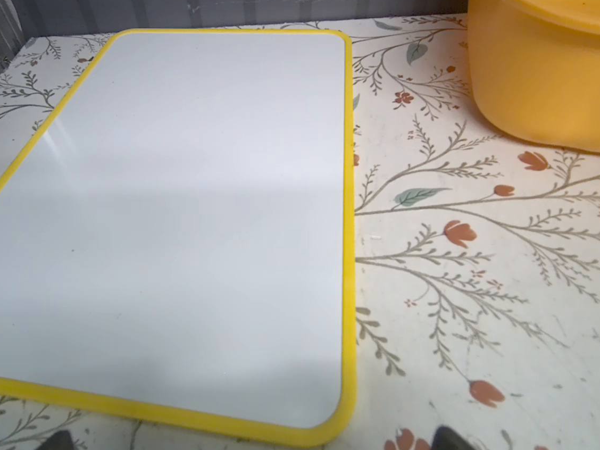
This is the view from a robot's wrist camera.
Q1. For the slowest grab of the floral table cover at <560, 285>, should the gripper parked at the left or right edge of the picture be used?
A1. Left.

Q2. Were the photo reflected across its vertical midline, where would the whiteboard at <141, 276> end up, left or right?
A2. Right.

